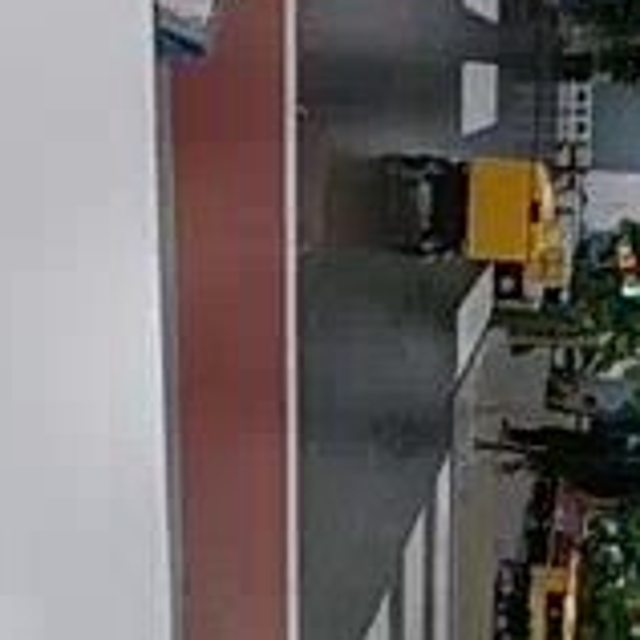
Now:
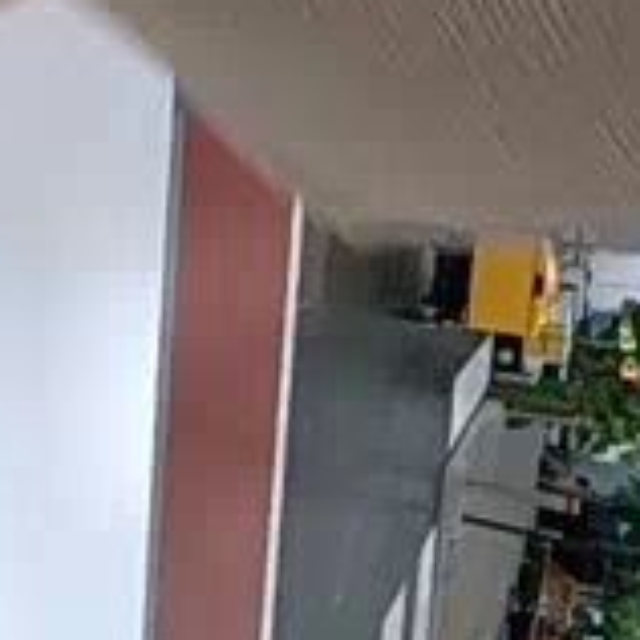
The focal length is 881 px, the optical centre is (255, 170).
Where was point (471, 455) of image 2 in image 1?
[479, 384]
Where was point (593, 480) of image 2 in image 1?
[600, 397]
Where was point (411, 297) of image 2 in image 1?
[409, 232]
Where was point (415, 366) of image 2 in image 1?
[417, 304]
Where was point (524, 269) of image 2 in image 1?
[520, 195]
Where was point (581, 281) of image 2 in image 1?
[577, 204]
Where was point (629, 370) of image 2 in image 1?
[630, 288]
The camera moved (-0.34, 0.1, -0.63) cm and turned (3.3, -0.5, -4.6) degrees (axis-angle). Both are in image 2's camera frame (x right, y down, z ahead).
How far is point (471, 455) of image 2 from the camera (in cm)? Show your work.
In image 1: (479, 384)
Lens distortion: small
Corrected for the turn = (479, 384) rotated by (-3.3, 0.5, 4.6) degrees = (471, 457)
Parallax in y = 457 - 455 = 2 px, too small to triangulate
Depth ≈ 725.0 cm
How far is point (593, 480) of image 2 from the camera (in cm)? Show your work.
In image 1: (600, 397)
Lens distortion: small
Corrected for the turn = (600, 397) rotated by (-3.3, 0.5, 4.6) degrees = (593, 481)
Parallax in y = 481 - 480 = 1 px, too small to triangulate
Depth ≈ 868.5 cm
